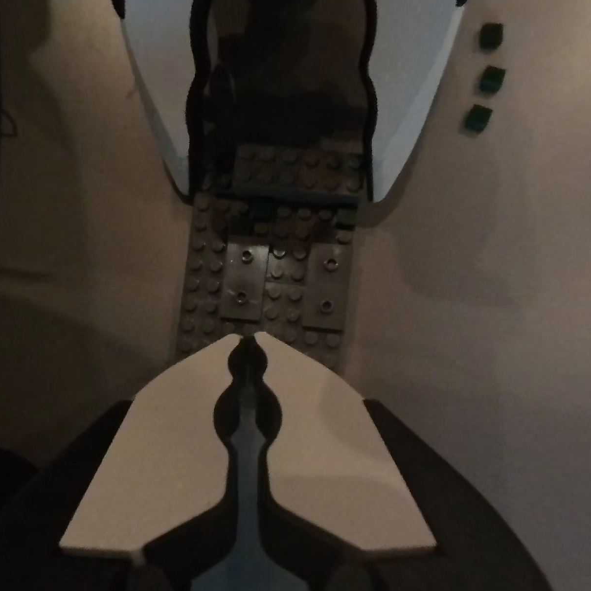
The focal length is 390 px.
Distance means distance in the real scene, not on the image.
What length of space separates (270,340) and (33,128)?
0.14 m

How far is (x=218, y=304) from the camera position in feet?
0.51

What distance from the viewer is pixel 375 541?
60 mm

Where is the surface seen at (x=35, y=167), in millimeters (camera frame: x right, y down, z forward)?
(-112, -53, 167)

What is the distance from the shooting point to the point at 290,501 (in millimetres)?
66

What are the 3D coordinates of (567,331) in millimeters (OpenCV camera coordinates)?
(105, 17, 169)

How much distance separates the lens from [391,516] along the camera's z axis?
65mm

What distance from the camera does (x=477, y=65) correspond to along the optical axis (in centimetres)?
19.6

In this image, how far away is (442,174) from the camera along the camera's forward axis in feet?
0.60

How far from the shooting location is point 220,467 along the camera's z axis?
0.236 feet

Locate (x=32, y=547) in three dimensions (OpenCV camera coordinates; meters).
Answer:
(-0.042, 0.040, 0.053)

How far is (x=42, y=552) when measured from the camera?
52 mm

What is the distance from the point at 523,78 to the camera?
196mm
